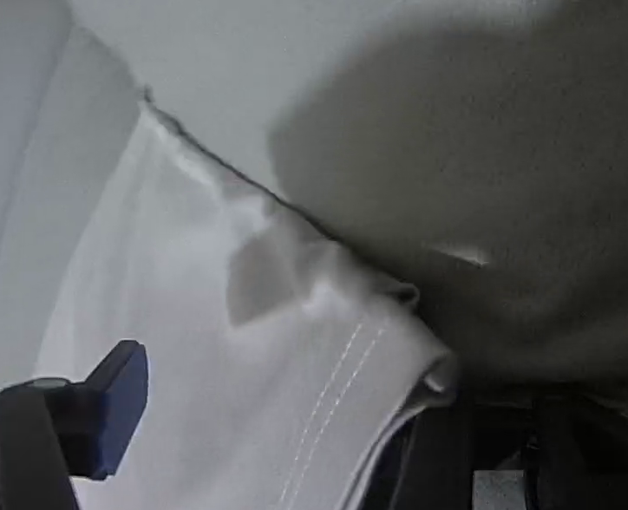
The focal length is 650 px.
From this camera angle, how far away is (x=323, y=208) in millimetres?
153

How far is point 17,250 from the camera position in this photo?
0.478 m

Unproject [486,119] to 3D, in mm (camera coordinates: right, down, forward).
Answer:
(32, -24, 113)

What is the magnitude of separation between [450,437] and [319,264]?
0.070 meters

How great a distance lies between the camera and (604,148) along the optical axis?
0.097 m

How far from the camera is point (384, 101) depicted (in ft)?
0.427

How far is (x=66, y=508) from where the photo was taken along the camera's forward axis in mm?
62

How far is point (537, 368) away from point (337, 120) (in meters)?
0.069

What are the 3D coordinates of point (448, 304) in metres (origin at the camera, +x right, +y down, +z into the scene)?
(0.026, 0.009, 0.120)

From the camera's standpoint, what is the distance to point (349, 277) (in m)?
0.140

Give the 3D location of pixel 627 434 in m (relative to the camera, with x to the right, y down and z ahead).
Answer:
(0.044, 0.026, 0.080)

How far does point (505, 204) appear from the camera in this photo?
0.373 feet

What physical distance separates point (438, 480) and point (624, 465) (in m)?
0.029

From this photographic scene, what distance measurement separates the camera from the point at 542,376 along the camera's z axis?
0.366 feet

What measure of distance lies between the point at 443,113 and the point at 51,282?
0.327 m

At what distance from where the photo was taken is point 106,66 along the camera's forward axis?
385mm
